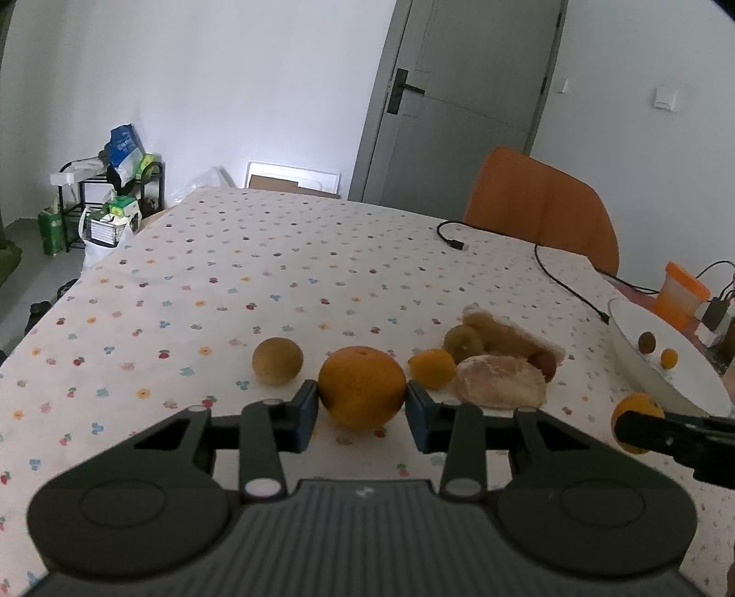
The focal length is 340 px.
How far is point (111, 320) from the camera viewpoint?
0.599 ft

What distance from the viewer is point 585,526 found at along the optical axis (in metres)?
0.041

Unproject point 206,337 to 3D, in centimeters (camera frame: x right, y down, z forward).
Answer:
(-10.0, 1.9, 19.7)

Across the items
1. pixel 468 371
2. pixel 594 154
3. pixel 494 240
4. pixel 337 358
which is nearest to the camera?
pixel 337 358

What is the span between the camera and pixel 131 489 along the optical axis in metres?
0.049

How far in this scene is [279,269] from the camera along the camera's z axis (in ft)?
0.939

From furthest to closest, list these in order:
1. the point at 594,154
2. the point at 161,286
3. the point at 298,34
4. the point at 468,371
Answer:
the point at 298,34 → the point at 594,154 → the point at 161,286 → the point at 468,371

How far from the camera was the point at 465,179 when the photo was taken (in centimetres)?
164.6

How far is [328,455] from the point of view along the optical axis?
0.496 ft

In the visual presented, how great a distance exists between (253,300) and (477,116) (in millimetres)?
1679

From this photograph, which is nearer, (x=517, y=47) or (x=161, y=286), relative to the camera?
(x=161, y=286)

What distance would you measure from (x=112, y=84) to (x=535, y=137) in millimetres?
2300

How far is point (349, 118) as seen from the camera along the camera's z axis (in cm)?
145.9

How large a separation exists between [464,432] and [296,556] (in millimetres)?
57

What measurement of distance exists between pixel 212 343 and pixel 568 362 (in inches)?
11.02

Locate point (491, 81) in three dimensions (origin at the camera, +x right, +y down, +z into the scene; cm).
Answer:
(63.0, -113.2, 136.3)

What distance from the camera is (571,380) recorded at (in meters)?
0.239

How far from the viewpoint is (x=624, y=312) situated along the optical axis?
1.065 ft

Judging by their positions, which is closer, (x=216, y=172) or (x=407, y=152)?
(x=216, y=172)

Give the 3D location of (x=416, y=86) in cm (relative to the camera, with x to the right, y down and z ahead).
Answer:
(24.1, -105.2, 137.5)

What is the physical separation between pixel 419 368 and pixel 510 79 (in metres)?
1.812

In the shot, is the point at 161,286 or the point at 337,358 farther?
the point at 161,286

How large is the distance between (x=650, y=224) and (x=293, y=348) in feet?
4.054
